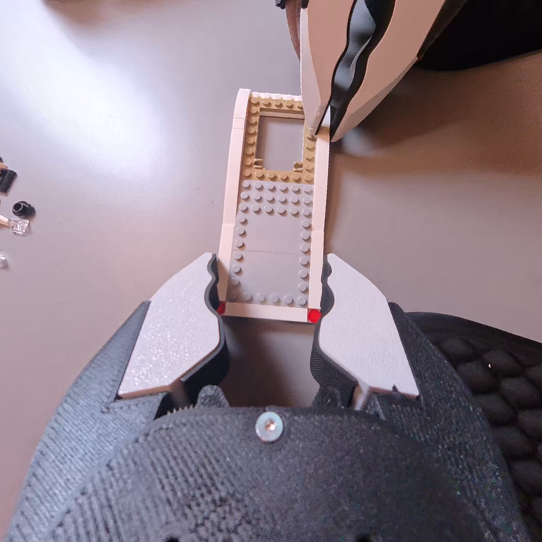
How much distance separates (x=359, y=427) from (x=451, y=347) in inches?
3.95

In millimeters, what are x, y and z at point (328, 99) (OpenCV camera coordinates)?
(34, -100, 132)

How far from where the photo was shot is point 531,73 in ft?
0.57

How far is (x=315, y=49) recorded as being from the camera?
0.390ft

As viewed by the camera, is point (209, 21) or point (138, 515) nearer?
point (138, 515)

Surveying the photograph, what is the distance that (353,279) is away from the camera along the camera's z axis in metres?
0.10

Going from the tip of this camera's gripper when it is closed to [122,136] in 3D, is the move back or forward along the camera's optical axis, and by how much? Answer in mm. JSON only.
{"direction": "forward", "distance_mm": 18}

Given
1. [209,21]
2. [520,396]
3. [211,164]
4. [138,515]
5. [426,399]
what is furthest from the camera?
[209,21]

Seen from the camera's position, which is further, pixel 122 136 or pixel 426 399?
pixel 122 136

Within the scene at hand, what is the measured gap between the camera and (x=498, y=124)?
166 mm

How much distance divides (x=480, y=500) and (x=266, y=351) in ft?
0.33

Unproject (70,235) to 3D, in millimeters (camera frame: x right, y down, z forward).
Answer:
(-131, -23, 148)

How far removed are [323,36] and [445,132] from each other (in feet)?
0.37

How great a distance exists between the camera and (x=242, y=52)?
0.18 m

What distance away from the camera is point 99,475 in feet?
0.14

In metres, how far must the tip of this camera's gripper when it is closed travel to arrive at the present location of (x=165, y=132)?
0.12

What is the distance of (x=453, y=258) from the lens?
14.7 centimetres

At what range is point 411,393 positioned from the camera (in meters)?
0.06

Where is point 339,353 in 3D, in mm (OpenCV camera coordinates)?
(21, 26, 70)

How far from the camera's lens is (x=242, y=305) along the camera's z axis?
0.13 m

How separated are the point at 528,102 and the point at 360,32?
13.8cm

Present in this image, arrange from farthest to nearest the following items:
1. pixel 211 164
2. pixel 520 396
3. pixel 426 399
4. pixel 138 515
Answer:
pixel 211 164, pixel 520 396, pixel 426 399, pixel 138 515

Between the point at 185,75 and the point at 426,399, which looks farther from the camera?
the point at 185,75

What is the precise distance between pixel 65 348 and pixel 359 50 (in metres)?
0.29

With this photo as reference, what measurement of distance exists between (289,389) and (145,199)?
15.2cm

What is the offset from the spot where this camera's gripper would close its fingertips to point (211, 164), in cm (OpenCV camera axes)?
(-4.2, -6.5, 1.5)

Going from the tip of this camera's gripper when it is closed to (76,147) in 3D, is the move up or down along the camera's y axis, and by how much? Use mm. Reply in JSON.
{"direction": "up", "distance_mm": 78}
